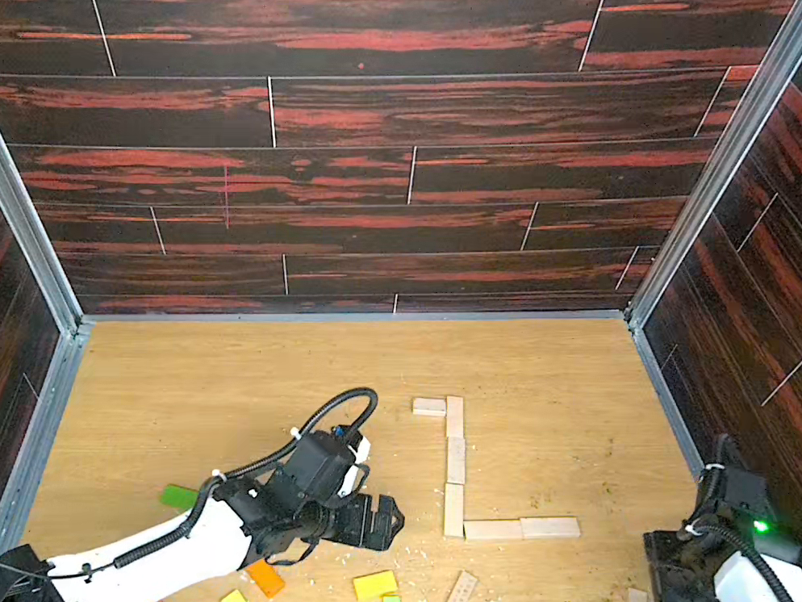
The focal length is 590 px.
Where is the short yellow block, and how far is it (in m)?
(378, 585), 0.866 m
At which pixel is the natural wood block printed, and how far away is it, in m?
(461, 596), 0.852 m
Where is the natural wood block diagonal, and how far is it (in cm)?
(490, 529), 91.5 cm
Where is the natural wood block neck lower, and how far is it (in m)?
(456, 452), 1.006 m
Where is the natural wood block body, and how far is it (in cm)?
(454, 492), 96.0 cm
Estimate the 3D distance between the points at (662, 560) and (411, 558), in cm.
34.0
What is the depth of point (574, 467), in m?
0.999
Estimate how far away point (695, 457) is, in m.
1.068
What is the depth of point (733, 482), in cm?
62.4
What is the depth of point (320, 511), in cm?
68.1
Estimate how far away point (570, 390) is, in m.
1.108
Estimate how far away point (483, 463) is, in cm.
99.5
